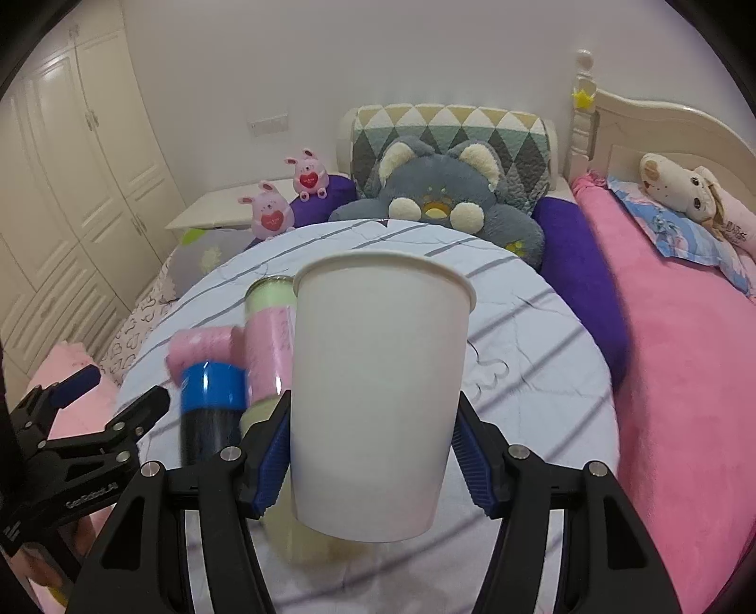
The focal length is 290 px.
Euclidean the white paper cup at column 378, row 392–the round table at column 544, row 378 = 201 millimeters.
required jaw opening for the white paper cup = 58 millimeters.
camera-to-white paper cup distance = 84 millimeters.
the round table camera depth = 218 millimeters.
